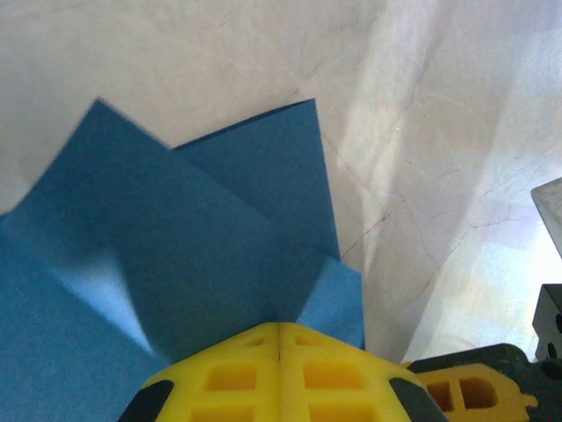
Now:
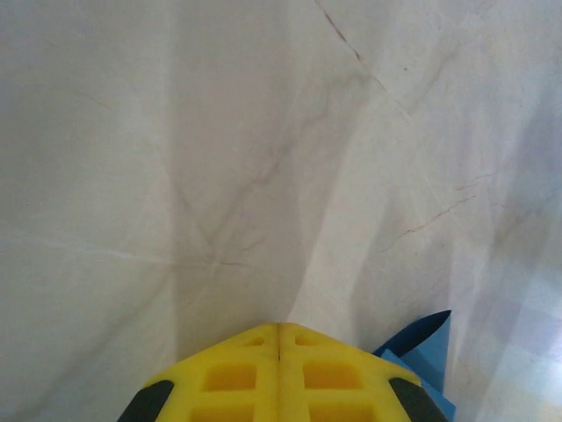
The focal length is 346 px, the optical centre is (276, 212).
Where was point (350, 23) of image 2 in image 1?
out of view
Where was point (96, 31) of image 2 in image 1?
out of view
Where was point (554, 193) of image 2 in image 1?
out of view
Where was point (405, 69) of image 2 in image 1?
out of view
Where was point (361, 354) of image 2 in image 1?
on the gripper
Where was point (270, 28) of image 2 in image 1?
out of view
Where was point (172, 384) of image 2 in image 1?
on the gripper
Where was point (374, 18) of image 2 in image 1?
out of view
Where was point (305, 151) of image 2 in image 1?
out of view
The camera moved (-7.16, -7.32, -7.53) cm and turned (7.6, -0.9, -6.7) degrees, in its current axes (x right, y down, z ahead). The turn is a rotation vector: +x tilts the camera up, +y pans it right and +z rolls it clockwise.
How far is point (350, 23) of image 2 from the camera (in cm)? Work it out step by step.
In image 1: out of view, so can't triangulate
Estimated depth ~ 9.5 cm
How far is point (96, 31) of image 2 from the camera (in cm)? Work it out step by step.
In image 1: out of view, so can't triangulate
Estimated depth ~ 5.8 cm
